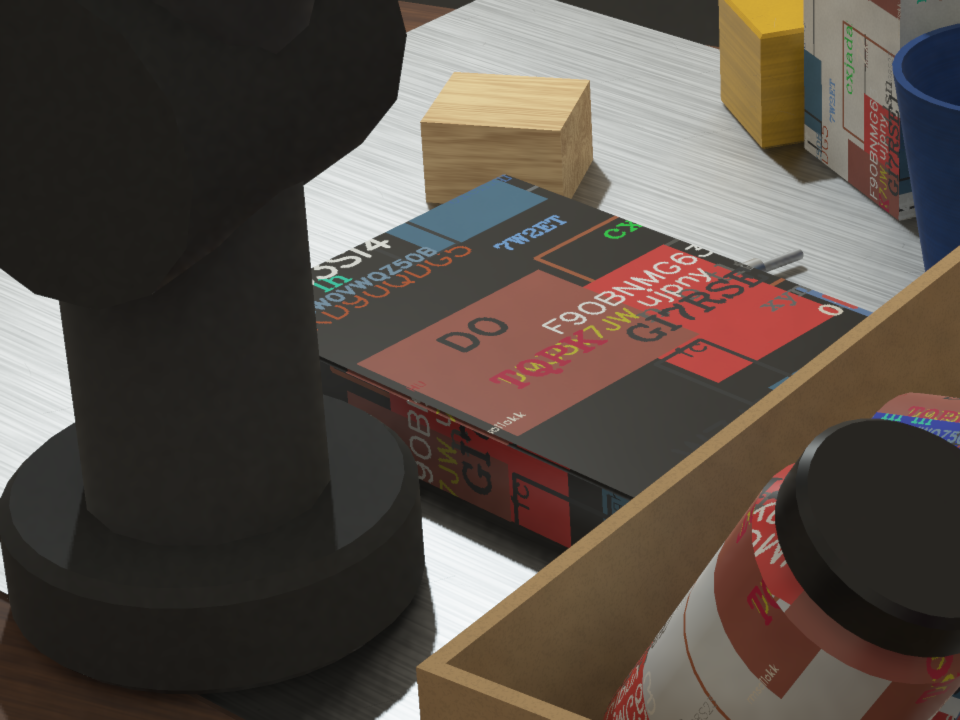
<question>Could you tell me how far apart the block located at (506, 133) and the book located at (555, 349) really are?
1) 24.3 centimetres
2) 15.8 centimetres</question>
<answer>2) 15.8 centimetres</answer>
<question>What's the distance from my viewpoint to the block located at (506, 133)?
1) 113.0 centimetres
2) 69.4 centimetres</question>
<answer>1) 113.0 centimetres</answer>
<question>How far away does the book located at (555, 349) sit from the point where this was shot?
1) 99.3 centimetres
2) 421.0 centimetres
3) 204.5 centimetres</question>
<answer>1) 99.3 centimetres</answer>
<question>When you look at this photo, can you tell me which of the two, pixel (494, 198) or pixel (265, 151), is positioned farther away from the camera that took it?
1) pixel (265, 151)
2) pixel (494, 198)</question>
<answer>2) pixel (494, 198)</answer>
